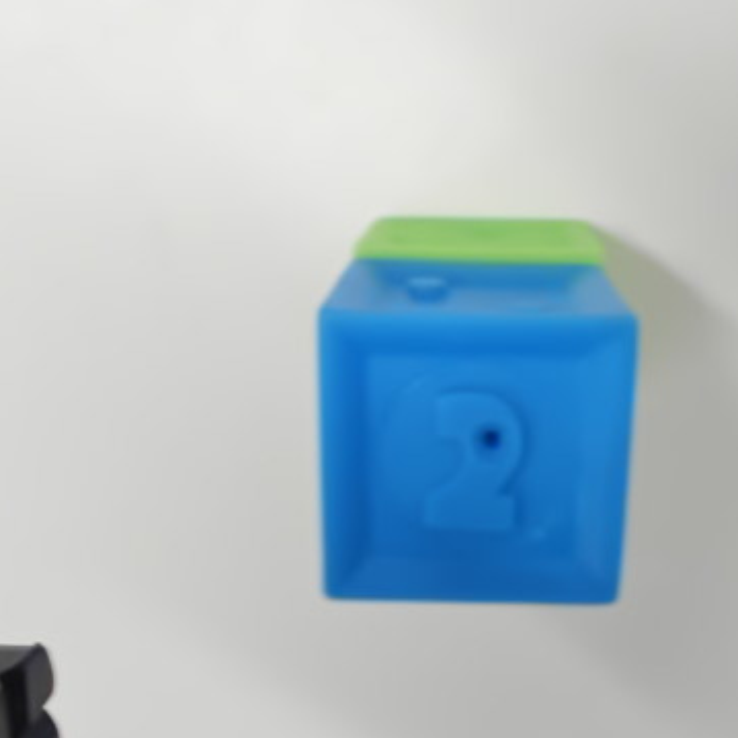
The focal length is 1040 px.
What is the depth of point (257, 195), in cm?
26.7
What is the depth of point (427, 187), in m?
0.266
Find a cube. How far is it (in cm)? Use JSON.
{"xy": [480, 339], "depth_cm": 17.4}
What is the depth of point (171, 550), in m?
0.294
